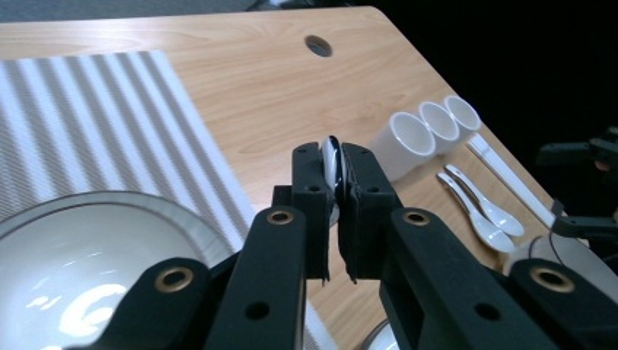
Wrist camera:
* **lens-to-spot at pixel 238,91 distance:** 37.6 cm
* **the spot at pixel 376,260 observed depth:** 8.8 cm
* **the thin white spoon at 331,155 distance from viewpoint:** 10.0 cm
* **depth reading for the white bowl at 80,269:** 21.7 cm
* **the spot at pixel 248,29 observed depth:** 44.4 cm
